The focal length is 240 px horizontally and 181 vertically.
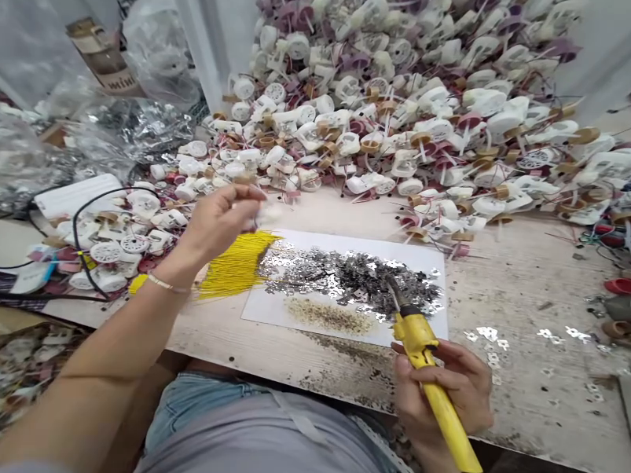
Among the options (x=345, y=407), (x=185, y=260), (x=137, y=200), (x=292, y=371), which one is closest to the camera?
(x=185, y=260)

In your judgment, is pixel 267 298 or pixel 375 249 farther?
pixel 375 249

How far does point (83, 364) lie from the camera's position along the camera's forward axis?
0.183 metres

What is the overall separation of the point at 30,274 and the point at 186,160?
1.245 feet

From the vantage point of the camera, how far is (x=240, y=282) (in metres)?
0.368

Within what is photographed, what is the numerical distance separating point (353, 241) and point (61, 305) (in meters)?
0.505

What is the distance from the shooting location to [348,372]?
31.2 centimetres

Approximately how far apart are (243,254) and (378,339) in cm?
25.6

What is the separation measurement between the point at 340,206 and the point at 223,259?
0.248 meters

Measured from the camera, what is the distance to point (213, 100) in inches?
17.79

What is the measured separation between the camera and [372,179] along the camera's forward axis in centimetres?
45.3

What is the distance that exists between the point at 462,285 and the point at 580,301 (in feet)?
0.489

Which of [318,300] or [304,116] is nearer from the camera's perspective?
[318,300]

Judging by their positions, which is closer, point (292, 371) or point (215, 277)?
point (292, 371)

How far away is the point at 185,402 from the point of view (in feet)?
1.060

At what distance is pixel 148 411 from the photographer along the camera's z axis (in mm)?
353

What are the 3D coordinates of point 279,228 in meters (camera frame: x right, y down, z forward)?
(-0.066, -0.017, 0.433)

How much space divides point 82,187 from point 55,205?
6.6 cm

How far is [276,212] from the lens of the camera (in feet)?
1.469

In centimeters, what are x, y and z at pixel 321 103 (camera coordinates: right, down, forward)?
(0.6, -30.6, 46.4)

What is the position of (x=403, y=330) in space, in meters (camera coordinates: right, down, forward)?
(0.085, 0.122, 0.249)

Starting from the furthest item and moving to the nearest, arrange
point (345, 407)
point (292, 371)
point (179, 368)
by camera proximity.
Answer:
point (179, 368) → point (345, 407) → point (292, 371)

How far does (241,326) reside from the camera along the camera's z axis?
0.333 metres
